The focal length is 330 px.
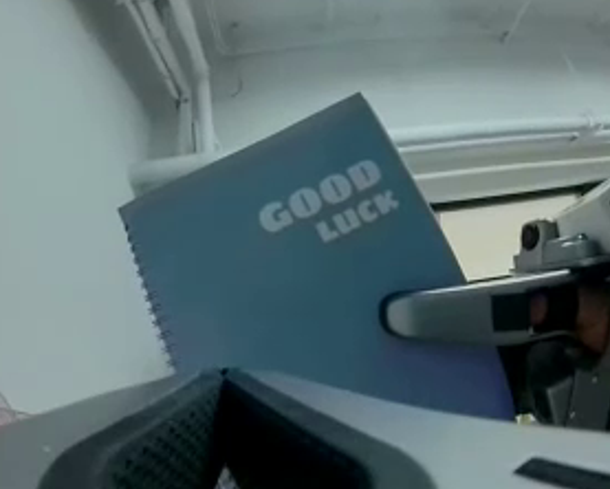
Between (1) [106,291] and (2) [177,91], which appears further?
(2) [177,91]

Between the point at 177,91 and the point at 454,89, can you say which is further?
the point at 454,89

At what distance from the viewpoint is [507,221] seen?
213.5 cm

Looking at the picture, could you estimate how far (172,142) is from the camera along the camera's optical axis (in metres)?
1.824

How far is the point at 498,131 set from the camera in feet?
6.115

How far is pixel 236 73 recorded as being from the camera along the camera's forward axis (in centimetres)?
198.2

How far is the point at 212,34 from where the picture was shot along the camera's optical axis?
1.774 meters

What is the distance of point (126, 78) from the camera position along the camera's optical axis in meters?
1.461

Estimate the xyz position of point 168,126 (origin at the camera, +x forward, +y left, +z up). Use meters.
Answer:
(1.832, 0.818, 0.727)

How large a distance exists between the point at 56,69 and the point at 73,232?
2.129 ft

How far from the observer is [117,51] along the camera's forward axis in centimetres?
135.2

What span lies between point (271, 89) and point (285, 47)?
0.368 meters

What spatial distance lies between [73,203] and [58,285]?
1.081ft

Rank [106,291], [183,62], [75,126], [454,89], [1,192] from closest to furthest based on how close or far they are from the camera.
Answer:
[1,192], [75,126], [106,291], [183,62], [454,89]

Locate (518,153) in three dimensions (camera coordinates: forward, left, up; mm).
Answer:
(1997, -1374, 533)

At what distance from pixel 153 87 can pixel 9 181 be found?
1.356 metres

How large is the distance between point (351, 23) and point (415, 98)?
0.648 metres

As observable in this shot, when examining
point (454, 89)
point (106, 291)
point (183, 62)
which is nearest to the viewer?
point (106, 291)

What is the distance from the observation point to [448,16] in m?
2.023

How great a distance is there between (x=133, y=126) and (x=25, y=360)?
1.308 m

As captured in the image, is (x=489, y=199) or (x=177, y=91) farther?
(x=489, y=199)

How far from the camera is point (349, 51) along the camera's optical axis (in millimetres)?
2084

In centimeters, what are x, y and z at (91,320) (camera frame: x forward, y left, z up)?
(118.0, 86.0, -34.1)
